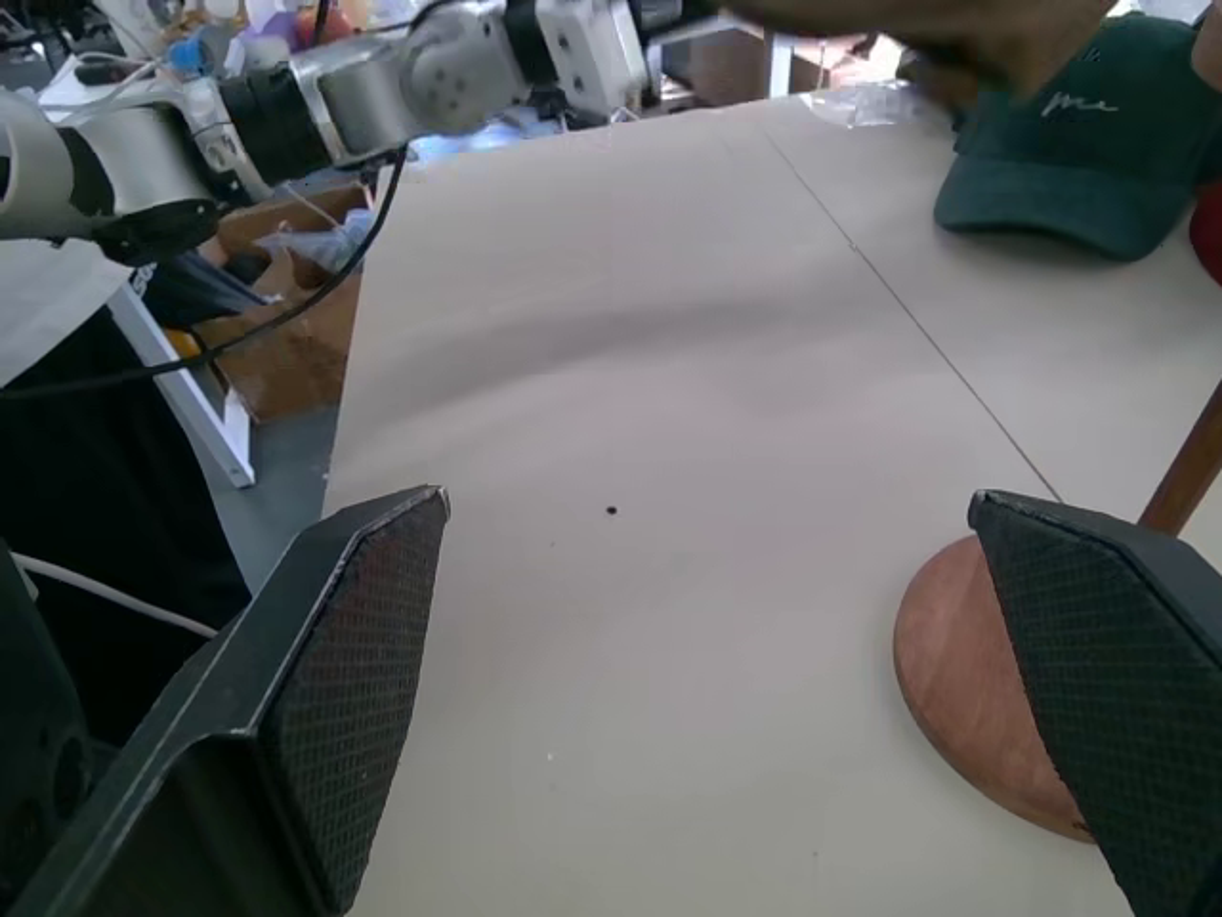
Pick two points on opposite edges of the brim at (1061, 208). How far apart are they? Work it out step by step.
Real span ≈ 15.8 cm
Edges: (942, 189), (1173, 226)
Span in pixels = √((1173 - 942)² + (226 - 189)²) = 234 px
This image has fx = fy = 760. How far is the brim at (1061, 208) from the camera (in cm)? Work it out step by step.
Depth = focal length · real span / span in pixels = 760 · 15.8 / 234 = 51.3 cm
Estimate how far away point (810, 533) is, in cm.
38.1
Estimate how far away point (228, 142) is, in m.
0.36
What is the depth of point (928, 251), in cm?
55.2
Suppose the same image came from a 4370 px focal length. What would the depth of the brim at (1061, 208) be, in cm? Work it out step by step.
Depth = focal length · real span / span in pixels = 4370 · 15.8 / 234 = 295.1 cm
